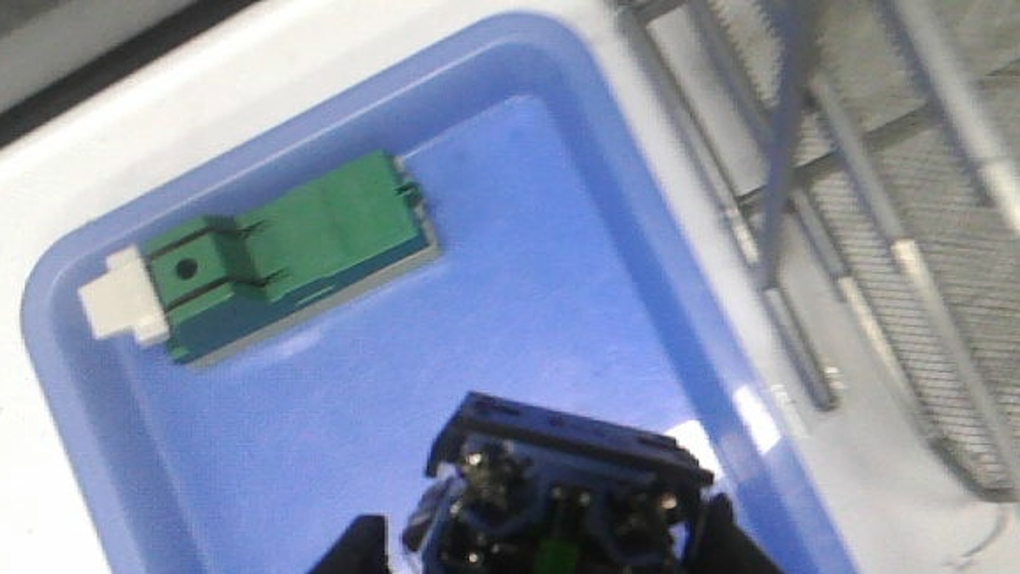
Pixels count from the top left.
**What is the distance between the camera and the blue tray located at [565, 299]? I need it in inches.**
That's 14.5 inches.

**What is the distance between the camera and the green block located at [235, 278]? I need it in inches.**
That's 13.2 inches.

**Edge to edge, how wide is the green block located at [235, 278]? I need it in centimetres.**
4.5 centimetres wide.

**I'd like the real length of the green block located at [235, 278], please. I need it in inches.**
I make the green block located at [235, 278] about 4.3 inches.

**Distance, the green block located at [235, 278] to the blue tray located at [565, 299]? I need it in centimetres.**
About 13.3 centimetres apart.

